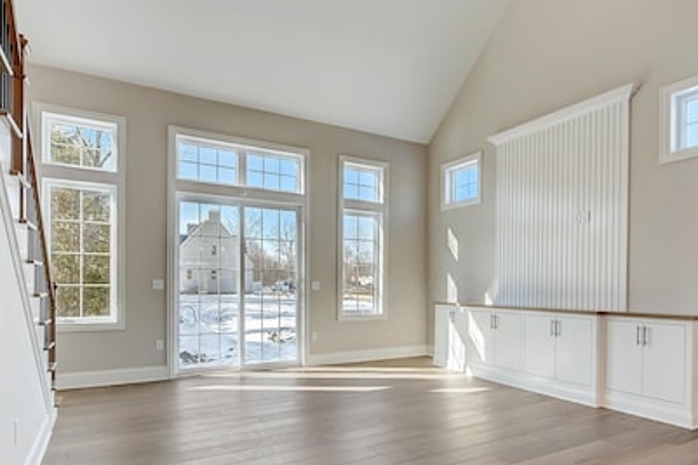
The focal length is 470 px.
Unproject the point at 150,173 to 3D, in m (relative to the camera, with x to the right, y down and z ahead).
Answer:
(-2.26, -0.64, 5.66)

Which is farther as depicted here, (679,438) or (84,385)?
(84,385)

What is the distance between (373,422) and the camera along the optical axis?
145 inches

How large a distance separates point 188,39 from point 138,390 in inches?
149

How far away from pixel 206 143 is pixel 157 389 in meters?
2.98

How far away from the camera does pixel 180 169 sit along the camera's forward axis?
5.89 m

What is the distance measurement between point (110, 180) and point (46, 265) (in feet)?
6.60

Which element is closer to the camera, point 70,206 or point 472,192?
point 70,206

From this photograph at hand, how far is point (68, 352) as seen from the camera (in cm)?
501

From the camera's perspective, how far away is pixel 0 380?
6.81ft

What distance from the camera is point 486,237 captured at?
21.0 feet

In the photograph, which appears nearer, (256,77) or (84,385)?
(84,385)

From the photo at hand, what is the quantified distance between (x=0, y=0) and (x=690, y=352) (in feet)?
16.0

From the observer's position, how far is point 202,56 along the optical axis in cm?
564

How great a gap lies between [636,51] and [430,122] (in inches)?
123

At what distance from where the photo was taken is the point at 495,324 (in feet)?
17.6

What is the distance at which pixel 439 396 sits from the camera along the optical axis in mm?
4553

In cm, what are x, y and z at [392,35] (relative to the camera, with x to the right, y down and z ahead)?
(55, -234, 606)

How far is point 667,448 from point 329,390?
9.71 feet

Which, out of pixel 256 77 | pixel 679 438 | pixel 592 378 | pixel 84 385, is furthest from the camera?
pixel 256 77

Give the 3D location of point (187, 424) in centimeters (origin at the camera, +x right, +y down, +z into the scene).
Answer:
(-129, 154, 369)

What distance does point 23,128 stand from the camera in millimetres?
2727

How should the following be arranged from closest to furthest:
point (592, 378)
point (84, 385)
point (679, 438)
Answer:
point (679, 438) < point (592, 378) < point (84, 385)
